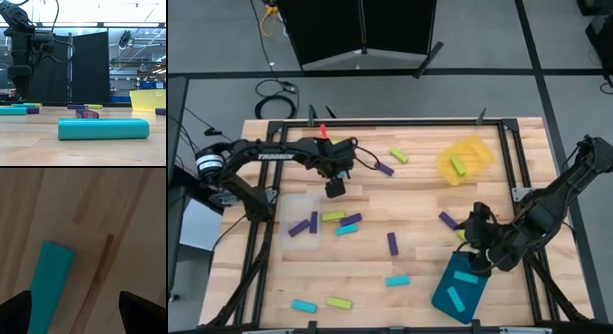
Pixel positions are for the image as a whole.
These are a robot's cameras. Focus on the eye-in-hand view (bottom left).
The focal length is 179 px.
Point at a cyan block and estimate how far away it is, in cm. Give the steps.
Location: (50, 285)
Endpoints: (31, 284), (61, 294)
Size in pixels = √((61 - 31)² + (294 - 284)²) = 32 px
Real size ≈ 2.4 cm
Distance = focal length · real size / size in pixels = 179 · 2.4 / 32 = 13.4 cm
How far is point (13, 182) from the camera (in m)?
0.133
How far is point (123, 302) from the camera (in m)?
0.102
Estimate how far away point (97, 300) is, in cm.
14.4
